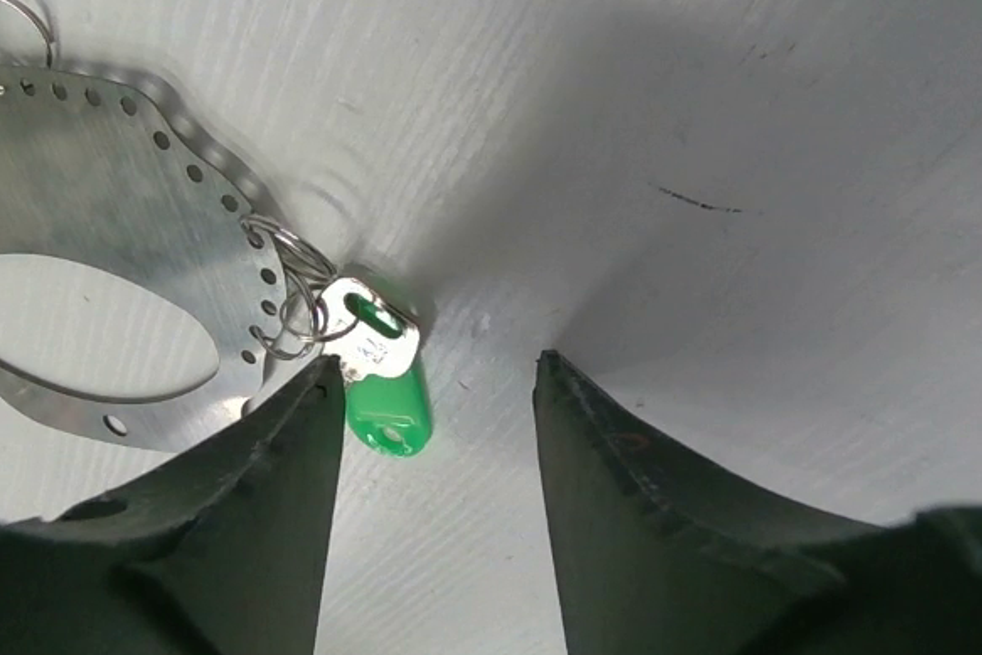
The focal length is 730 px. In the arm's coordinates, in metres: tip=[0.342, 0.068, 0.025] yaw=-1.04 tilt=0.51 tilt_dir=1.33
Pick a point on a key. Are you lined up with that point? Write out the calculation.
Key: pixel (378, 344)
Spot straight below the gripper: (460, 336)
Offset right in the picture ≈ -0.018 m
Offset up in the picture ≈ -0.002 m
Picture right, in the arm's axes = (cos(yaw), sin(yaw)) = (cos(-1.04), sin(-1.04)) = (0.506, -0.862)
Picture up, in the arm's axes = (-sin(yaw), cos(yaw)) = (0.862, 0.506)
Move = offset right × picture right + offset up × picture up = -0.018 × (0.506, -0.862) + (-0.002) × (0.862, 0.506) = (-0.011, 0.015) m
New position = tip + move = (0.342, 0.068) + (-0.011, 0.015) = (0.331, 0.083) m
Length of the move = √((-0.011)² + 0.015²) = 0.019 m
Lined up (within 0.02 m)? 0.019 < 0.02, so yes
